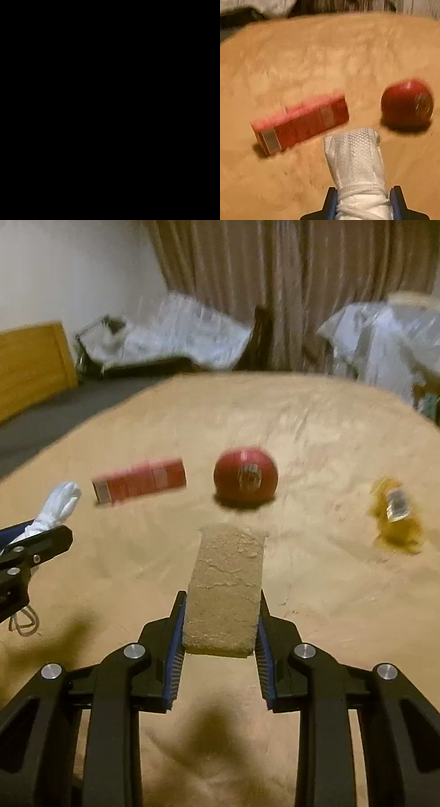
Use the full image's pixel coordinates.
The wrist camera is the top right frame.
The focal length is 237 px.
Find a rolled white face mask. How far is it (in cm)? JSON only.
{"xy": [359, 188], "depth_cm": 9.8}
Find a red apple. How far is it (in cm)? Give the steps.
Location: (408, 104)
Edge pixels: (380, 105), (434, 105)
Size in the image = 434 - 380 = 54 px
Physical size ≈ 7.5 cm
Depth = focal length × physical size / size in the image = 237 × 7.5 / 54 = 32.9 cm
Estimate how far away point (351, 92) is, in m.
0.432
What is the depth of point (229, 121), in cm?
35.3
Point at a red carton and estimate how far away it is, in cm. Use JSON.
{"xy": [301, 125], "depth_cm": 29.7}
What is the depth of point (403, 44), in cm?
70.4
